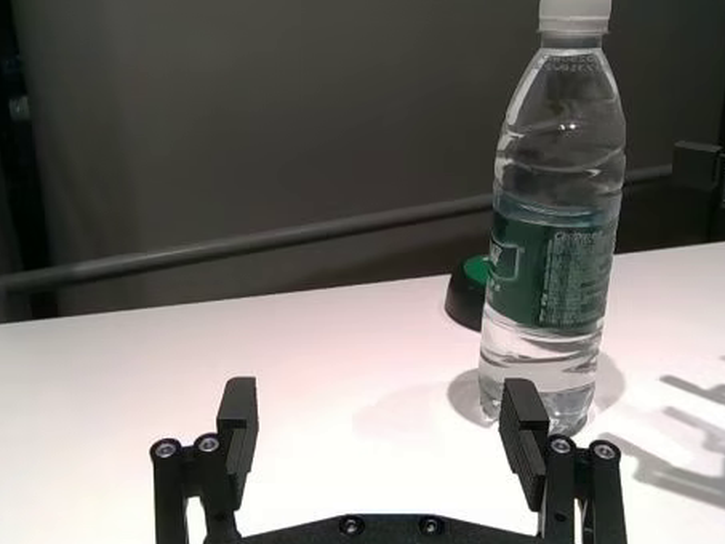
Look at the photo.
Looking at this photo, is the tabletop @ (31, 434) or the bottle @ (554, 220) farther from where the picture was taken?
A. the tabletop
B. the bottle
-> A
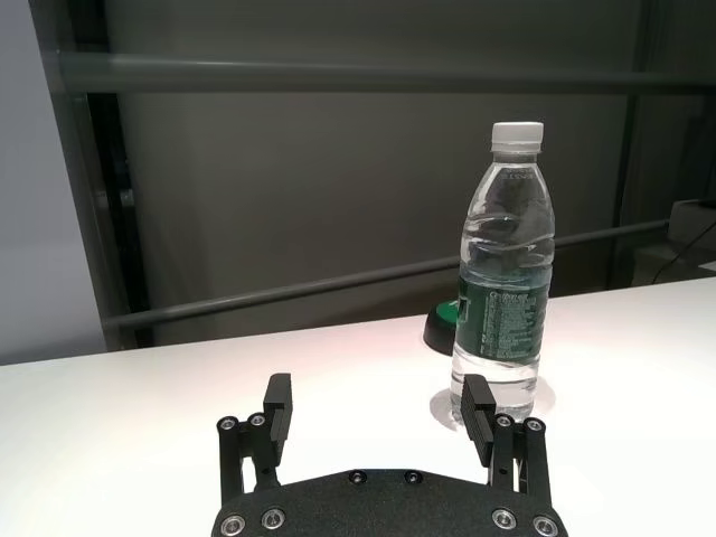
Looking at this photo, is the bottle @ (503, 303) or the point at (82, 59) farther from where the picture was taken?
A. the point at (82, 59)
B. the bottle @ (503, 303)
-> A
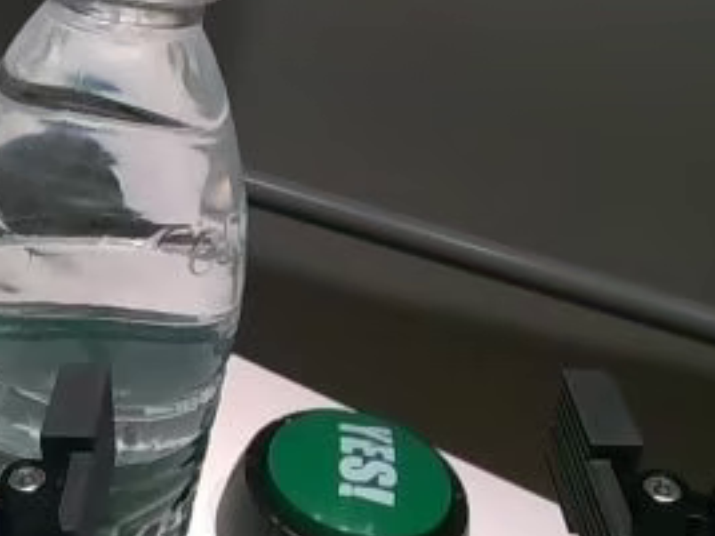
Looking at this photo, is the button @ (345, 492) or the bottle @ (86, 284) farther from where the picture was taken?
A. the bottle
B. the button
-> B
